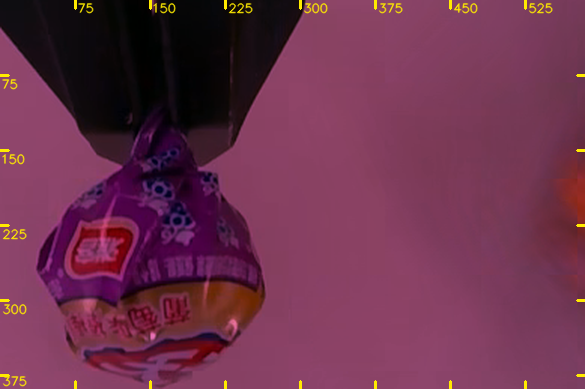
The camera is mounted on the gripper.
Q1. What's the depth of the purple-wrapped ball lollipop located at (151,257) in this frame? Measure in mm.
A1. Roughly 77 mm from the viewpoint.

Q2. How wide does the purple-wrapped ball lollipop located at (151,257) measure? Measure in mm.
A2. About 31 mm across.

